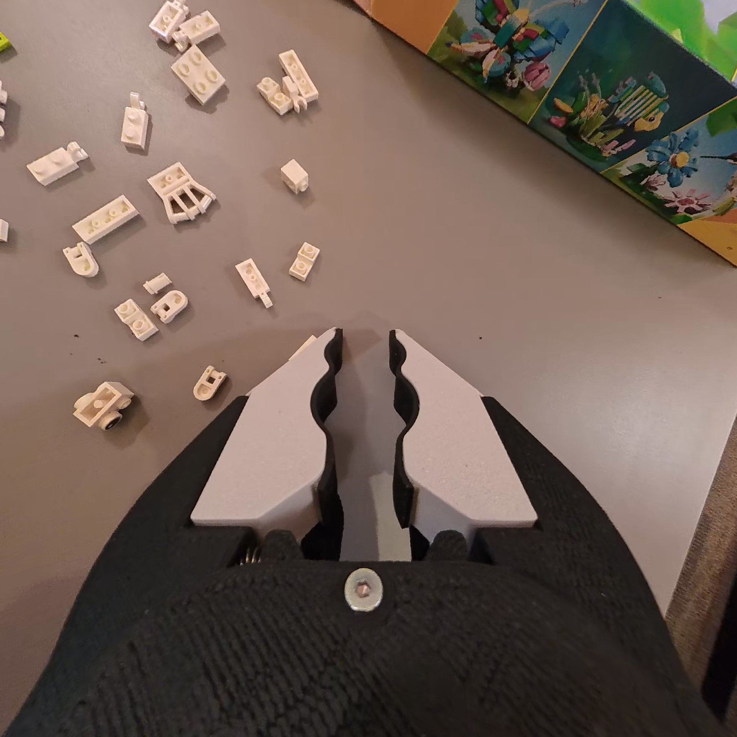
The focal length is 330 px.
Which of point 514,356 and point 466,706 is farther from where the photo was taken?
point 514,356

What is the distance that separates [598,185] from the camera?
0.19 meters

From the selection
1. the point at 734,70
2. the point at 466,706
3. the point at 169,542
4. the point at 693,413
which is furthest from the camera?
the point at 693,413

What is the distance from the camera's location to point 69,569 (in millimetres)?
129

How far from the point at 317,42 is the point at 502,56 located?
3.62 inches

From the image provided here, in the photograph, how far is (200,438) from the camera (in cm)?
8.2

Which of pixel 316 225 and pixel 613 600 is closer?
pixel 613 600

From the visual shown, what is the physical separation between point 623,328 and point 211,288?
0.21 metres

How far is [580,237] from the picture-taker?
0.18 metres

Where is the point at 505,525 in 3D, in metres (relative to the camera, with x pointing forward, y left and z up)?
(0.064, -0.026, -0.030)

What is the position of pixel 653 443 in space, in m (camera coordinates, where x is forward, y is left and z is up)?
(0.181, -0.155, -0.040)

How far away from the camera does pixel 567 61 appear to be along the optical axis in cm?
14.6

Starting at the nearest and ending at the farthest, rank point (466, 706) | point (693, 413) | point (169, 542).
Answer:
point (466, 706)
point (169, 542)
point (693, 413)

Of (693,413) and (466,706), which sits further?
(693,413)

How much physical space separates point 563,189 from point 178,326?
0.697 ft

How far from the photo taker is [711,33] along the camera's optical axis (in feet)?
0.42

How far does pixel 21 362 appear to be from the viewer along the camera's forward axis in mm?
130

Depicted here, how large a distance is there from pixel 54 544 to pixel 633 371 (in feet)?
0.92

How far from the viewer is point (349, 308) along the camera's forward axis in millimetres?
156

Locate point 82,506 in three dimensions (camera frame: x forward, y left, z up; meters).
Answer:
(0.131, 0.114, -0.054)

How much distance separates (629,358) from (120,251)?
0.26 meters

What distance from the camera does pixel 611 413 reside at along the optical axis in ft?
0.58

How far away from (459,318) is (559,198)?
9.3 cm
